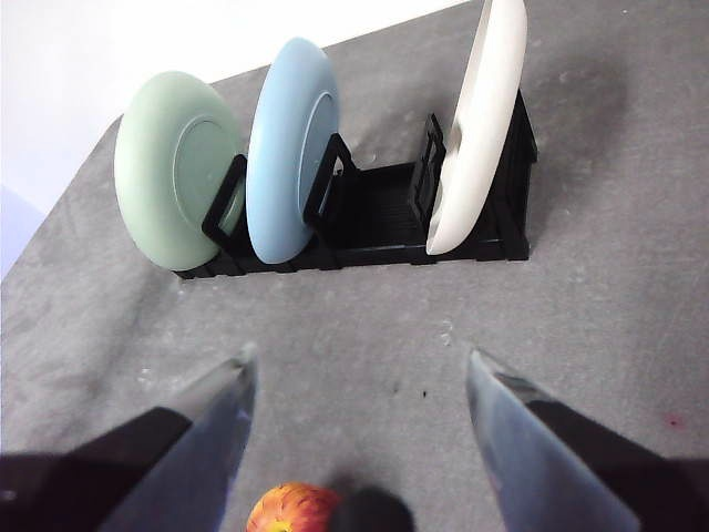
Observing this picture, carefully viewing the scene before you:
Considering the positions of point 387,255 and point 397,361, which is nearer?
point 397,361

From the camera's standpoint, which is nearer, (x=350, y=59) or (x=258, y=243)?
(x=258, y=243)

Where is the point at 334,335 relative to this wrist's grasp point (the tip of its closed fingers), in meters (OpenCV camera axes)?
(-0.026, 0.037, 0.311)

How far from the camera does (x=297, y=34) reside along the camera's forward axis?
0.76 m

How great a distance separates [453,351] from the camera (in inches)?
15.06

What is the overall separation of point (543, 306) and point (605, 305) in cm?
4.1

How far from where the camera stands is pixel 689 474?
58 mm

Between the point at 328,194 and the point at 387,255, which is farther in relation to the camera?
the point at 328,194

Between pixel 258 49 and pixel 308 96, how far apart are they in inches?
19.17

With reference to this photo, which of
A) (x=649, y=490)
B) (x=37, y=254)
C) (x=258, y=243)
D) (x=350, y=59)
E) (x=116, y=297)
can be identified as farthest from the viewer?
(x=37, y=254)

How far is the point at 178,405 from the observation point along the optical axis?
0.315 ft

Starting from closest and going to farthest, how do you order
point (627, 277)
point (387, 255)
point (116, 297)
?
point (627, 277)
point (387, 255)
point (116, 297)

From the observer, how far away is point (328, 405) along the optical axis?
1.336 feet

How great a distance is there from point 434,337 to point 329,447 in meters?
0.12

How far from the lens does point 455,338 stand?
1.272 ft

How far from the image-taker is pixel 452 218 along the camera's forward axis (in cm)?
32.0

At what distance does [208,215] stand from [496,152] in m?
0.31

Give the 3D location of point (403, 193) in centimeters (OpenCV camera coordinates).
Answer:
(4.0, -7.1, 49.8)

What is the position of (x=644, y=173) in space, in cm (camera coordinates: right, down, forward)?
(21.9, -7.1, 39.1)

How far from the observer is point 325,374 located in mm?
426

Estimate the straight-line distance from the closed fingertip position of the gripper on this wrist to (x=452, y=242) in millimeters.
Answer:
222

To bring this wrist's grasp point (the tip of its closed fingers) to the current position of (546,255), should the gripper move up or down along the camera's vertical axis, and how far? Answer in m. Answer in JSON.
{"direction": "up", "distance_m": 0.033}

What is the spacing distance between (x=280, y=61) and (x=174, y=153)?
0.486ft

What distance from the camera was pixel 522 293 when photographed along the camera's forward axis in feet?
1.26

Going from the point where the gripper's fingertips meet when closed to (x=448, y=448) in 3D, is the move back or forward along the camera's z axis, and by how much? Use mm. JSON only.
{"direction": "forward", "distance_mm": 211}

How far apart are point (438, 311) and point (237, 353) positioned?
0.20 metres

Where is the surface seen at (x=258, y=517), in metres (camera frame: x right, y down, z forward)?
(-0.065, 0.156, 0.310)
